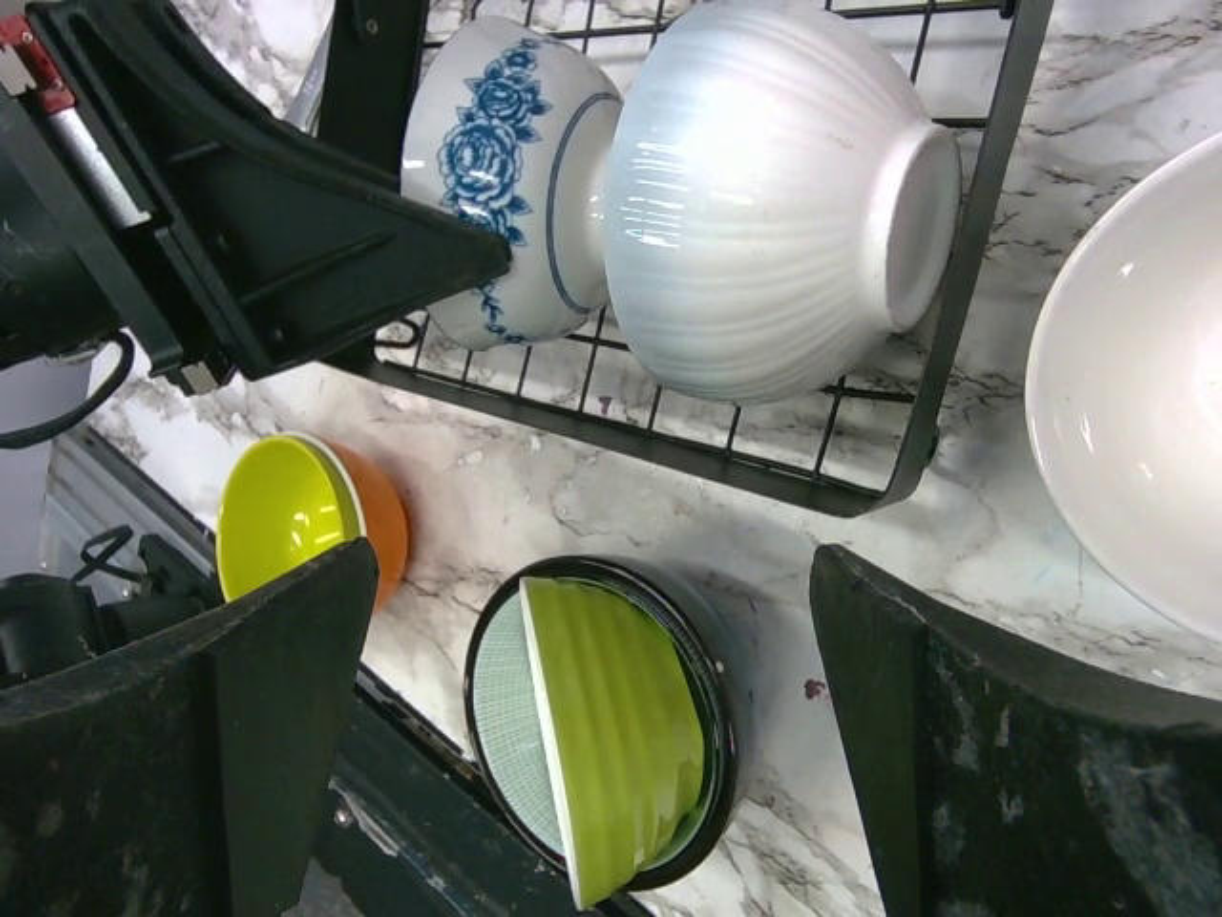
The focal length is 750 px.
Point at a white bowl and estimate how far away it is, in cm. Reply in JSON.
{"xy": [783, 172], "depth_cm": 17.4}
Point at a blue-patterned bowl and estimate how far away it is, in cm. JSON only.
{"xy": [516, 113], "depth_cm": 22.9}
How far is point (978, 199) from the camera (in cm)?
19.4
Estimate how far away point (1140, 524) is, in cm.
18.3
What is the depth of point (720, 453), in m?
0.32
